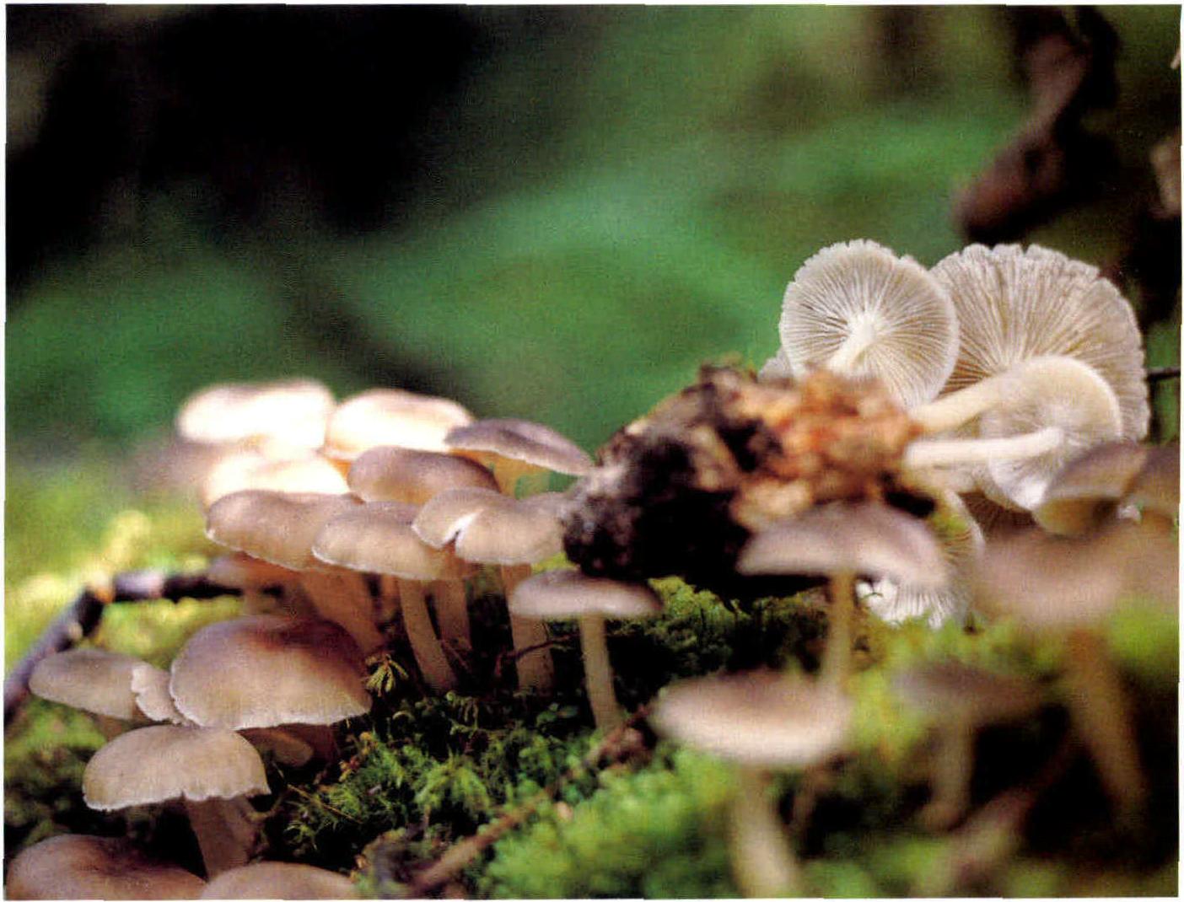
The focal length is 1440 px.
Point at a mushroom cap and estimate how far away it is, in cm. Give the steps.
Location: (850, 544)
Edge pixels: (749, 542), (940, 550)
Apparent span = √((940 − 749)² + (550 − 542)²) = 191 px
Physical span ≈ 2.5 cm
Distance = focal length × physical span / apparent span = 1440 × 2.5 / 191 = 18.8 cm
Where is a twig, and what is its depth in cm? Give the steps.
Location: (513, 817)
Edge pixels: (409, 898), (648, 713)
Apparent span = √((648 − 409)² + (898 − 713)²) = 302 px
Physical span ≈ 4.5 cm
Distance = focal length × physical span / apparent span = 1440 × 4.5 / 302 = 21.5 cm
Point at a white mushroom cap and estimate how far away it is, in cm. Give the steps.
Location: (1045, 319)
Edge pixels: (933, 268), (1143, 372)
Apparent span = √((1143 − 933)² + (372 − 268)²) = 234 px
Physical span ≈ 4.1 cm
Distance = focal length × physical span / apparent span = 1440 × 4.1 / 234 = 25.2 cm
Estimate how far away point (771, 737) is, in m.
0.170
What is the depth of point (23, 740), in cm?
32.6
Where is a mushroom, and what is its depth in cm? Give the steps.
Location: (1078, 612)
Edge pixels: (1066, 539), (1130, 816)
Apparent span = √((1130 − 1066)² + (816 − 539)²) = 284 px
Physical span ≈ 3.6 cm
Distance = focal length × physical span / apparent span = 1440 × 3.6 / 284 = 18.3 cm
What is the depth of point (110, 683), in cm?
27.0
